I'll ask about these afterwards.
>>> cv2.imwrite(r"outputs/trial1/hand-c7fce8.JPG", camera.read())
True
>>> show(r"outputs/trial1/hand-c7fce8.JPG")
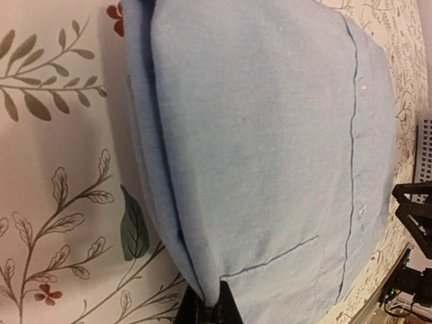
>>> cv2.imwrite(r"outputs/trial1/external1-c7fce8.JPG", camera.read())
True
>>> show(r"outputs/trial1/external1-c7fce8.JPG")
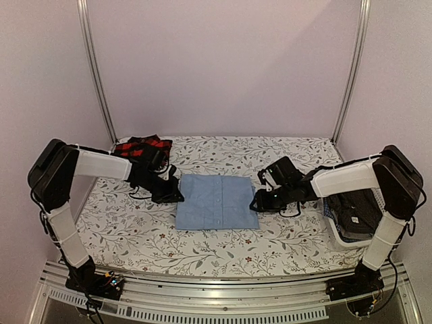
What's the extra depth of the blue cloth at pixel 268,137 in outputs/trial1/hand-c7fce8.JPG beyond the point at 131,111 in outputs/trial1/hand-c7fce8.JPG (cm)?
3.6
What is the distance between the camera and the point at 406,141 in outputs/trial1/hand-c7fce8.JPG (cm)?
33.7
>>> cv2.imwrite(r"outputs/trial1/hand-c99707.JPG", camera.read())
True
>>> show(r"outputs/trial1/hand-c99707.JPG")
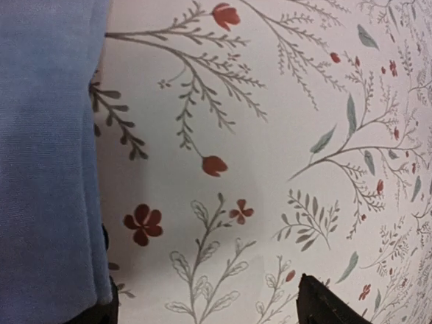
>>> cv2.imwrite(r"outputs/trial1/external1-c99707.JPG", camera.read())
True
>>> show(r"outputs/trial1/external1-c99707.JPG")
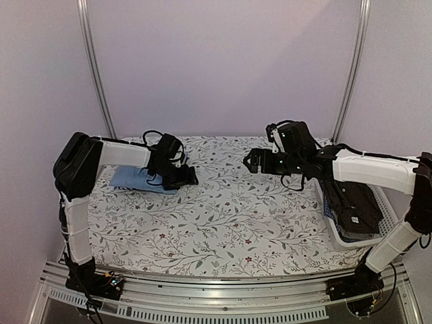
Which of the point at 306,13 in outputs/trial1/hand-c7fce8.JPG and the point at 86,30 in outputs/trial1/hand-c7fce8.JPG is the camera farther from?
point at 306,13 in outputs/trial1/hand-c7fce8.JPG
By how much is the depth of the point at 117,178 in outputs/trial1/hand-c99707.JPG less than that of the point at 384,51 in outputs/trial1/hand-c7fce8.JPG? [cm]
15.0
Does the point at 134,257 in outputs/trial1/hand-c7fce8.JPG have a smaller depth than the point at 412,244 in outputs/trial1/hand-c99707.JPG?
yes
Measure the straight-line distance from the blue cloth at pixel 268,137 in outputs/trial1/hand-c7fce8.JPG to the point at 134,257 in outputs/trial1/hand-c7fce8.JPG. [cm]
8.8
